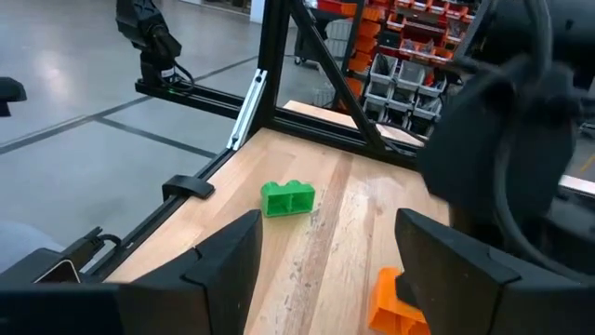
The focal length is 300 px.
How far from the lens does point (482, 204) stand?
0.148 meters

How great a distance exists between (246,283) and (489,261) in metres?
0.061

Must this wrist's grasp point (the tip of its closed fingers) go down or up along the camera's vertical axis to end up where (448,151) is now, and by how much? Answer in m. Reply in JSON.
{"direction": "up", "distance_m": 0.027}

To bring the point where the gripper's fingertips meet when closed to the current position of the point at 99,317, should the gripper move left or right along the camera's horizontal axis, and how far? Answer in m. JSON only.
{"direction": "left", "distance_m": 0.034}

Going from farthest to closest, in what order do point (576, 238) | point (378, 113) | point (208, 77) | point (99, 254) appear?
point (208, 77) > point (378, 113) > point (99, 254) > point (576, 238)

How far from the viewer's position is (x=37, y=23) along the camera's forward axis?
3.773 meters

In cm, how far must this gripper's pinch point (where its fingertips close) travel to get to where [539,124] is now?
10.7

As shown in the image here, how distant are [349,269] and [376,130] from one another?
287 mm

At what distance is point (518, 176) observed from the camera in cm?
14.0

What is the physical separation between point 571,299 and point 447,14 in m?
2.171

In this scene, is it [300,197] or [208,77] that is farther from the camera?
[208,77]

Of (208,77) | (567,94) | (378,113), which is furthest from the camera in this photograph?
(208,77)

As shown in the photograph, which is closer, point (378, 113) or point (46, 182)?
point (46, 182)

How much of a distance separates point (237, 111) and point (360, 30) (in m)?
2.042

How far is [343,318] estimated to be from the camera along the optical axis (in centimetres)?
27.4

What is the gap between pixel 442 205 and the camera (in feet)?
1.530

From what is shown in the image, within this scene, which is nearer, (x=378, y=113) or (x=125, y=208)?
(x=125, y=208)

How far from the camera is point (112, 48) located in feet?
11.677

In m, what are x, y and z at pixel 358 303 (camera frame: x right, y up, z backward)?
(0.057, -0.130, -0.290)

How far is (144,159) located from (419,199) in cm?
175.2

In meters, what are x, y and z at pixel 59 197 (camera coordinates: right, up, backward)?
(-1.150, -0.137, -1.427)

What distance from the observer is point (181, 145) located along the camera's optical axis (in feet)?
6.623

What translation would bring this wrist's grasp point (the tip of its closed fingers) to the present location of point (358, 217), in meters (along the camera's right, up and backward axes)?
(0.069, -0.046, -0.296)

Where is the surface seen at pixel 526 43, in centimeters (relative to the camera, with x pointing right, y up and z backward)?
(13.0, 7.2, -17.1)

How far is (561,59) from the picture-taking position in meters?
0.164

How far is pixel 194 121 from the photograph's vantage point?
7.739 feet

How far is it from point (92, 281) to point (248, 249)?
0.249 metres
